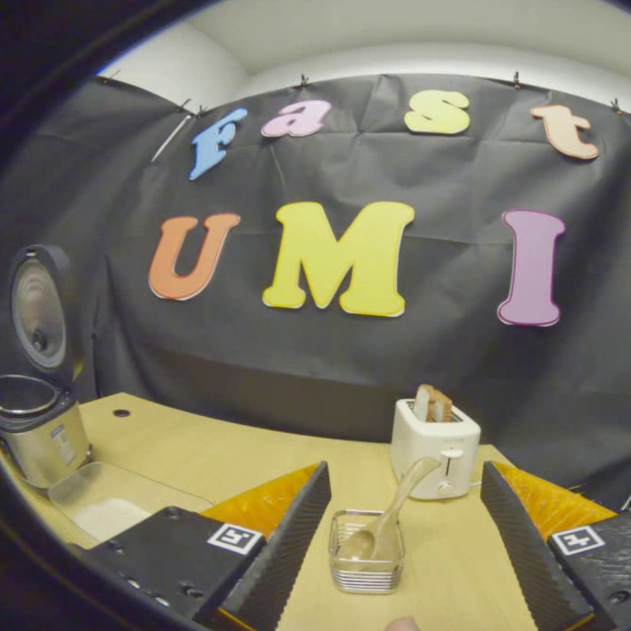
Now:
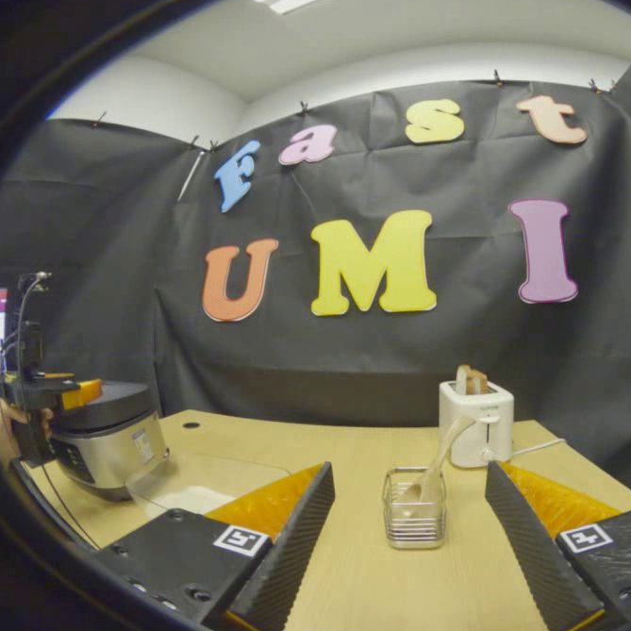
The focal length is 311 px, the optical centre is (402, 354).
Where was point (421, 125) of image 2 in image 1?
[422, 114]
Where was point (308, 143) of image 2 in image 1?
[297, 117]
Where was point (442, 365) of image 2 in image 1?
[401, 380]
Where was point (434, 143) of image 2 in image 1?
[432, 135]
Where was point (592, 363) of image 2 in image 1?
[561, 393]
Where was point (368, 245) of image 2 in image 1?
[337, 234]
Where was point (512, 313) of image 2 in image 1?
[485, 332]
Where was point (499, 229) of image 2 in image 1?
[486, 238]
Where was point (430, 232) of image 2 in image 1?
[410, 230]
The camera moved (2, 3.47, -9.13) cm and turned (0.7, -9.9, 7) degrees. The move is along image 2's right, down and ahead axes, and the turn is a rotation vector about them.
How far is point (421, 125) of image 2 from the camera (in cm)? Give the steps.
Same point in image 1: (422, 114)
Lens distortion: too large to triangulate
Depth ~ 76.2 cm
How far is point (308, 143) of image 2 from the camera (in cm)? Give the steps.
Same point in image 1: (297, 117)
Lens distortion: too large to triangulate
Depth ~ 85.6 cm
